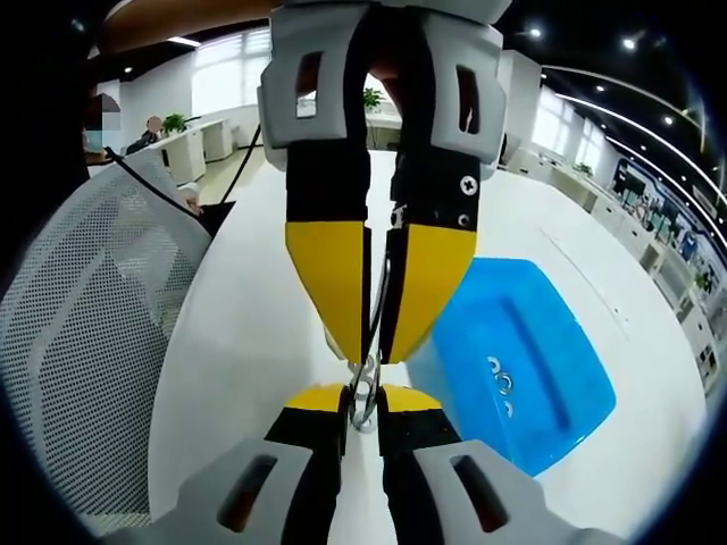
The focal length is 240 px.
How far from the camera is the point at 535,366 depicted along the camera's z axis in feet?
0.544

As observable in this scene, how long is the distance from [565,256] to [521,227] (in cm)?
10.3

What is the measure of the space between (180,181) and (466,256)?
3.759 m

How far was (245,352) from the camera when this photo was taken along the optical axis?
0.537 ft

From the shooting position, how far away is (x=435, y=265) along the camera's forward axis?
6.5cm

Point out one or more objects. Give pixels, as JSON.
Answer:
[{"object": "tweezers", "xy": [374, 400]}]

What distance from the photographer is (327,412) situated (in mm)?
78

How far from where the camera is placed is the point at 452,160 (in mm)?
58

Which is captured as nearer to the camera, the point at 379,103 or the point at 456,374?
the point at 456,374

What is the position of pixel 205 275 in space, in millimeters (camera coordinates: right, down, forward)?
(-175, -3, 219)

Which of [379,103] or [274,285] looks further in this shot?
[379,103]

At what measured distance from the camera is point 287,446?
5.6 centimetres

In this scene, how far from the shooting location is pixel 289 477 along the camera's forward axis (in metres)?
0.043

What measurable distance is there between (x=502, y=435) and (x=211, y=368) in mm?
197

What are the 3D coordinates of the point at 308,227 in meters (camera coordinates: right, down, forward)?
(-0.015, -0.013, 0.060)

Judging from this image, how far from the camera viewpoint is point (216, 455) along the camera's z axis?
0.100 metres

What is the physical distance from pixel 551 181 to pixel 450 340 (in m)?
3.171

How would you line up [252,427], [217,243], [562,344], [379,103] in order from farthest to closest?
[379,103] → [217,243] → [562,344] → [252,427]
